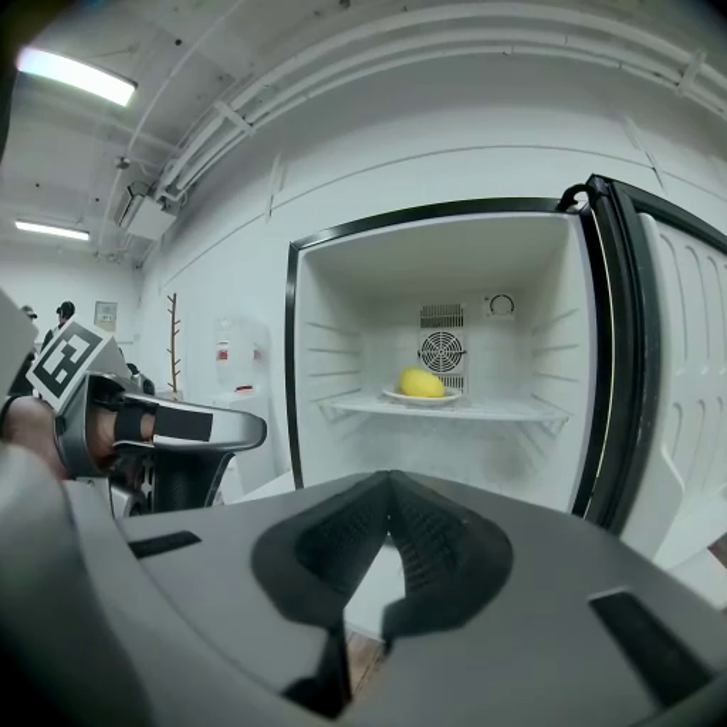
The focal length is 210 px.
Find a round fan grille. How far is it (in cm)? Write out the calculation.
Position in the image: (440, 352)
Edges: (427, 337), (455, 366)
Size in pixels = √((455 - 427)² + (366 - 337)²) = 40 px
True size ≈ 8.1 cm
Distance = focal length · true size / size in pixels = 210 · 8.1 / 40 = 42.5 cm
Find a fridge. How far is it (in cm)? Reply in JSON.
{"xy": [557, 357], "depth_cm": 25.1}
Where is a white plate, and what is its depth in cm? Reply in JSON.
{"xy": [423, 399], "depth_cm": 28.3}
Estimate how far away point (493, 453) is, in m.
0.400
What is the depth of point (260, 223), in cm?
126.2
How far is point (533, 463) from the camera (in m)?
0.305
